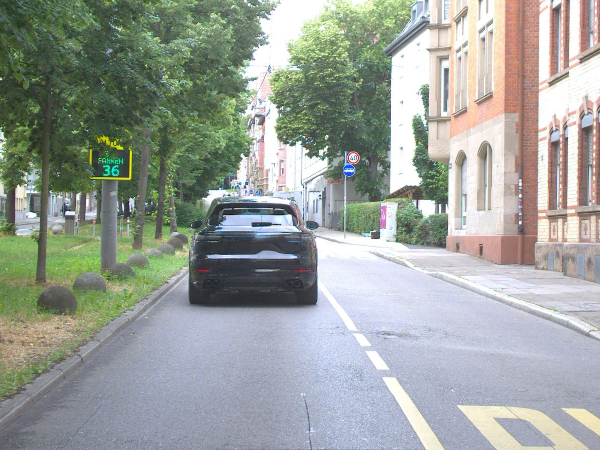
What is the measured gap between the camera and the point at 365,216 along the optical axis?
2892 inches

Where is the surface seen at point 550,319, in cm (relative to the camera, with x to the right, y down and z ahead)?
(365, 137, 1870)

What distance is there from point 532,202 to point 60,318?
851 inches

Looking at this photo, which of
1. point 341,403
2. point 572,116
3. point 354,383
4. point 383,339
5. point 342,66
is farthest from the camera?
point 342,66

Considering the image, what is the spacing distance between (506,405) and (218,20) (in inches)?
1078

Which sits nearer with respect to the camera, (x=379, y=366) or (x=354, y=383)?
(x=354, y=383)

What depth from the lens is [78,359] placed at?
12010 millimetres

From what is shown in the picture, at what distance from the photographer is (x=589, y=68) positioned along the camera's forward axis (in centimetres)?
2685

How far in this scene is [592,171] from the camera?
26.6 m

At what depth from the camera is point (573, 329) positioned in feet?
56.9

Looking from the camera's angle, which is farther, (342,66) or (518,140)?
(342,66)

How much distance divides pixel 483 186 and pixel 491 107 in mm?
2635

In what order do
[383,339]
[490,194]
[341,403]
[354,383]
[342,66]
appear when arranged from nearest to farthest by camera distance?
[341,403] < [354,383] < [383,339] < [490,194] < [342,66]

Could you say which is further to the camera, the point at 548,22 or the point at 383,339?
the point at 548,22

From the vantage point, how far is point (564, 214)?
29.9 metres

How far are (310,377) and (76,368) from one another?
2080 mm

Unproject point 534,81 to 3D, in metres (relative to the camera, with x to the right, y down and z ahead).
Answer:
(6.37, -3.88, 34.82)

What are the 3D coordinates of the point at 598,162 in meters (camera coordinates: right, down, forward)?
(6.20, -1.28, 26.61)

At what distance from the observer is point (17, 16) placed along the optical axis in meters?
13.2

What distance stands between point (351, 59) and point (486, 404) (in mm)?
69145

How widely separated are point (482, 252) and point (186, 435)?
31175 millimetres

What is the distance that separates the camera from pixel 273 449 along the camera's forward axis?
8041 millimetres

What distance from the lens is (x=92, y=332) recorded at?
14087 millimetres
